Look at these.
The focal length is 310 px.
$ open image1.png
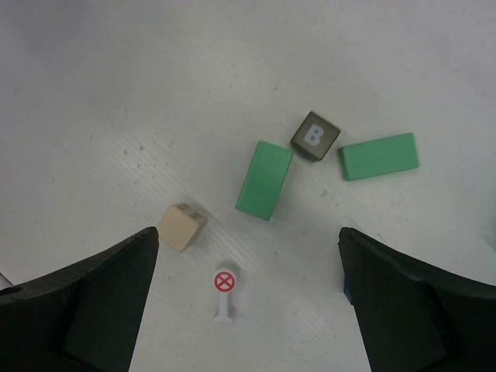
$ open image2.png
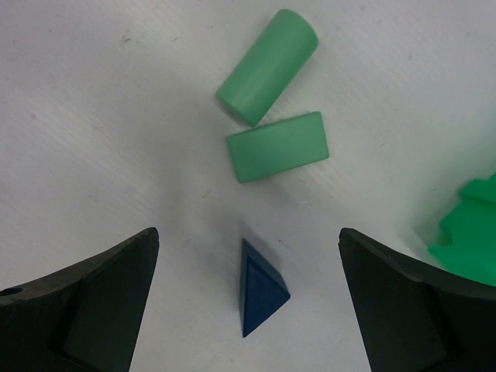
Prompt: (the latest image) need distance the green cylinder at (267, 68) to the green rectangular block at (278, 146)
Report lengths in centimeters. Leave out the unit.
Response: 4.5

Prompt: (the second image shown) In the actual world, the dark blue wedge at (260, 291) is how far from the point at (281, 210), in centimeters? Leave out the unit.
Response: 5.4

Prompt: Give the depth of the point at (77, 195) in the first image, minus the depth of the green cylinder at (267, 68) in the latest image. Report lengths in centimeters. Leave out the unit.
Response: 12.3

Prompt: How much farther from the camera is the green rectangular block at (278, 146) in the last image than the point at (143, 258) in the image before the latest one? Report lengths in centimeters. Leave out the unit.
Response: 5.5

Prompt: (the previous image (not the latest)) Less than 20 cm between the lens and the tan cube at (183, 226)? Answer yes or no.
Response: no

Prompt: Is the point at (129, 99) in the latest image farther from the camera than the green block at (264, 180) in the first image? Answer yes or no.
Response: no

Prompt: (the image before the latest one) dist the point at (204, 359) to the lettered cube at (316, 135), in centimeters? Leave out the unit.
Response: 22.5

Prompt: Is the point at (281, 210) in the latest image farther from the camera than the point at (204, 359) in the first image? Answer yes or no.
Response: no

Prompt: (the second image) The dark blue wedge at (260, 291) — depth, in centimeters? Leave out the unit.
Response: 18.0

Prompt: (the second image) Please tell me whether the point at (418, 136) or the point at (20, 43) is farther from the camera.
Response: point at (418, 136)

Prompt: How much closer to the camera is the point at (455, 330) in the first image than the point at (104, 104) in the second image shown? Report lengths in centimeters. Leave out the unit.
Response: 11.4

